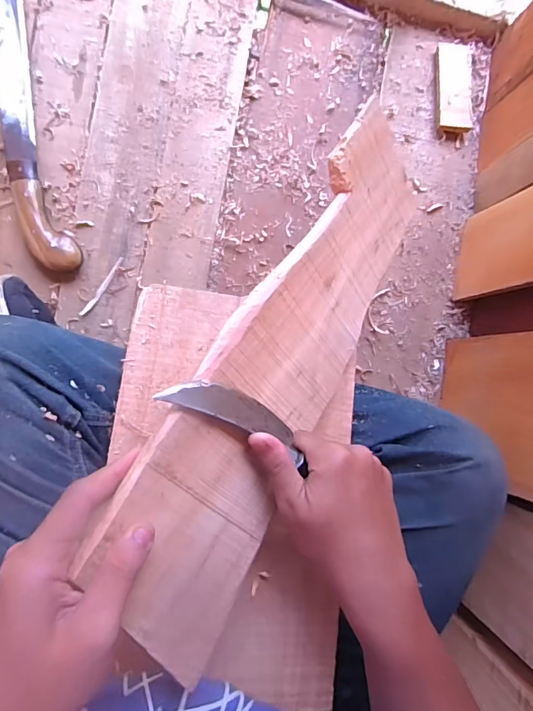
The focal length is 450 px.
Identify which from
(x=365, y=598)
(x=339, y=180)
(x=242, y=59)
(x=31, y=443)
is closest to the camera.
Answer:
(x=365, y=598)

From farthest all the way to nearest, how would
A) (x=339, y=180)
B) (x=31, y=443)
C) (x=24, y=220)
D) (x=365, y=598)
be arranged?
1. (x=24, y=220)
2. (x=339, y=180)
3. (x=31, y=443)
4. (x=365, y=598)

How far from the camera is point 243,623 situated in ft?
1.19

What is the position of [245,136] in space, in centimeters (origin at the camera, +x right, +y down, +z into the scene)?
(-2.8, -28.7, 59.2)

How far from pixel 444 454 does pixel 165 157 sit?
48.1 centimetres

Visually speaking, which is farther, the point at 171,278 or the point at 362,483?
the point at 171,278

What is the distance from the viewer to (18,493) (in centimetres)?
33.5

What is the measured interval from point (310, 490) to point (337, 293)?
0.17 metres

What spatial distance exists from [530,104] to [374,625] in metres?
0.58

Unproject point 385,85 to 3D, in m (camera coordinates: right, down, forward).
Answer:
(0.164, -0.371, 0.618)

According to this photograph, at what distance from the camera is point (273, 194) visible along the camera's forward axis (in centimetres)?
59.9

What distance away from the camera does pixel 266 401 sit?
1.072 feet

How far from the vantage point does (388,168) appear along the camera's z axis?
0.43m

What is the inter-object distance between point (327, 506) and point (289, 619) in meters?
0.14

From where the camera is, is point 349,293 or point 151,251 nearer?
point 349,293

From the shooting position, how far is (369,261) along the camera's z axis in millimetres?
419

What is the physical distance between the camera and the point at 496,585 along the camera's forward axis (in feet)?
1.52

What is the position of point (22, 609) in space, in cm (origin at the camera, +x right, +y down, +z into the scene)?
(-11.6, 12.1, 21.4)

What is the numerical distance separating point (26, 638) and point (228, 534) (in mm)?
129

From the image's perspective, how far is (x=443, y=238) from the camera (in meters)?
0.62

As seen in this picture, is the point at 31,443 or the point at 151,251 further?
the point at 151,251

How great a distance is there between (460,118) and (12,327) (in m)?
0.61

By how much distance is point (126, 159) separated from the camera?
57.1cm
